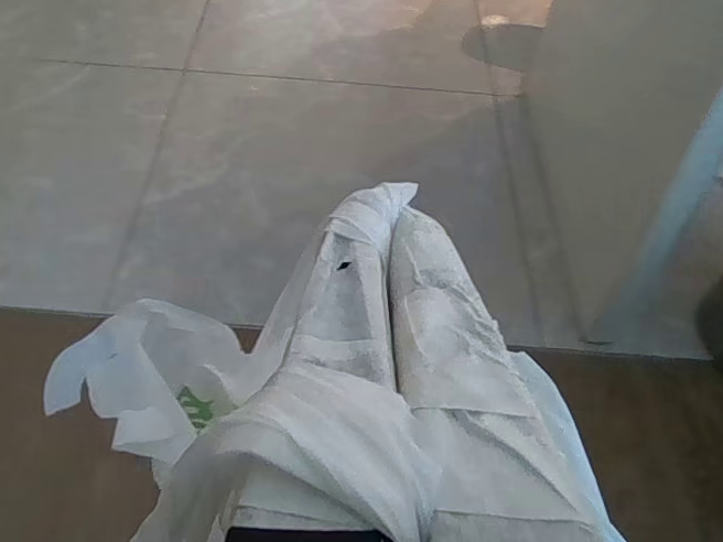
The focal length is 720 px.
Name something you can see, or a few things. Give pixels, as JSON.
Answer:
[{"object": "trash bag", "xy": [180, 405]}]

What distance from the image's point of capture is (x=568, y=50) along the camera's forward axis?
3.896ft

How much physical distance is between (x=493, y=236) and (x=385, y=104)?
14.79 inches

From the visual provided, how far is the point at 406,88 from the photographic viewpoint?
4.607 feet

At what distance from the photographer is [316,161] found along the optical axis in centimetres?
122.8

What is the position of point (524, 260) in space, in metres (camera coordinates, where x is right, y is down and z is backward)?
(0.247, -0.017, -1.121)

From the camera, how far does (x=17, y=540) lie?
2.473 feet

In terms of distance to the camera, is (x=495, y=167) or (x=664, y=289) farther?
(x=495, y=167)

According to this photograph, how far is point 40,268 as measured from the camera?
3.295 ft

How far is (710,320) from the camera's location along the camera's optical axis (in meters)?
1.037

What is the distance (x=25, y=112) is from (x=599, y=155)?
0.968 meters

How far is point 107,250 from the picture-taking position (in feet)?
3.416

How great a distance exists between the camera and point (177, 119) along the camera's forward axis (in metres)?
1.269

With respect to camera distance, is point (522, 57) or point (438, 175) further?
point (522, 57)

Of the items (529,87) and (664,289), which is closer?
(664,289)

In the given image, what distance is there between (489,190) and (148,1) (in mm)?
884

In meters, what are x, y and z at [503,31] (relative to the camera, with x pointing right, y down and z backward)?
(0.308, -0.531, -1.593)

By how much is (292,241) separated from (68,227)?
0.344m
